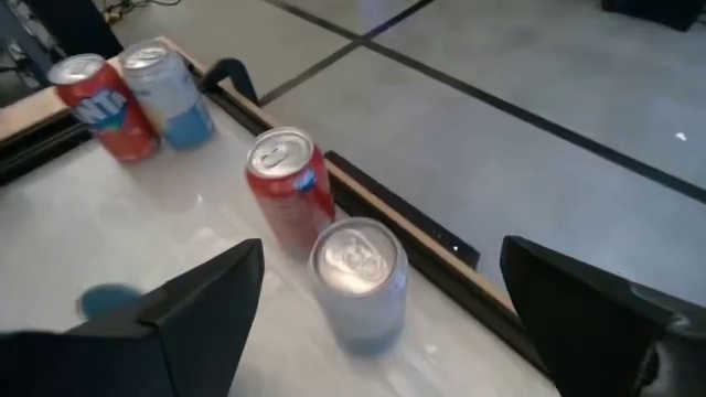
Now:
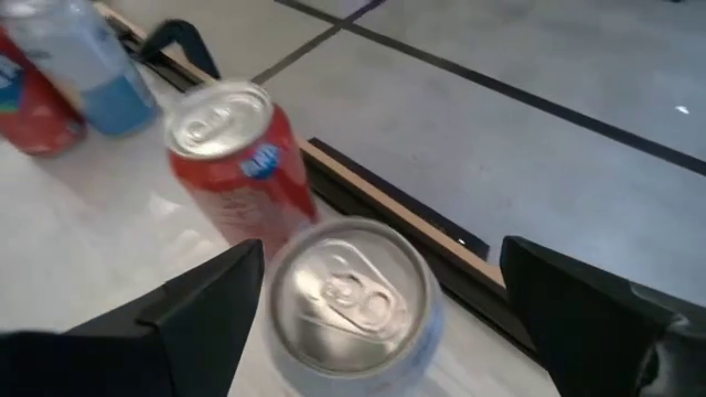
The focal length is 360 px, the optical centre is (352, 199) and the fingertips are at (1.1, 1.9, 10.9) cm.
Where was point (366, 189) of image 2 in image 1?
[369, 198]
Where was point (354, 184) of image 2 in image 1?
[361, 194]
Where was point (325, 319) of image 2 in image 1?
[342, 271]
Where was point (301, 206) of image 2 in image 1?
[325, 210]
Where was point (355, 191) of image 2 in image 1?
[361, 199]
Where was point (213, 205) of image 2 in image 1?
[270, 206]
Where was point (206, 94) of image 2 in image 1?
[269, 134]
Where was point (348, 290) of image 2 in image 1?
[355, 257]
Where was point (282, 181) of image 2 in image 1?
[316, 193]
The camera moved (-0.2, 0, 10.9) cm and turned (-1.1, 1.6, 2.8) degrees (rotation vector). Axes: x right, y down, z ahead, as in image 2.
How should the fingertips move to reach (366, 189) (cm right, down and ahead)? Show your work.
In image 1: (369, 198)
Lens distortion: small
Corrected for the turn = (369, 198) rotated by (1.1, -1.6, -2.8) degrees = (359, 191)
Shift in x = 359 - 366 = -7 px, too small to triangulate
Depth ≈ 29.1 cm
Right of the camera = (x - centre x) · depth / focal length = (366 - 352) · 29.1 / 360 = 1.1 cm
Down from the camera = (y - centre y) · depth / focal length = (189 - 199) · 29.1 / 360 = -0.8 cm
Offset = (right, down, depth) - fingertips = (1.1, -0.8, 29.1) - (1.1, 1.9, 10.9) = (0.0, -2.7, 18.2) cm
Is that point where the fingertips would close? no
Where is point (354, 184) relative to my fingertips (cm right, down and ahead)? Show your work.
In image 1: (361, 194)
Lens distortion: small
Corrected for the turn = (361, 194) rotated by (1.1, -1.6, -2.8) degrees = (351, 187)
Shift in x = 351 - 354 = -3 px, too small to triangulate
Depth ≈ 29.0 cm
Right of the camera = (x - centre x) · depth / focal length = (354 - 352) · 29.0 / 360 = 0.2 cm
Down from the camera = (y - centre y) · depth / focal length = (184 - 199) · 29.0 / 360 = -1.2 cm
Offset = (right, down, depth) - fingertips = (0.2, -1.2, 29.0) - (1.1, 1.9, 10.9) = (-0.9, -3.1, 18.1) cm
Is that point where the fingertips would close? no
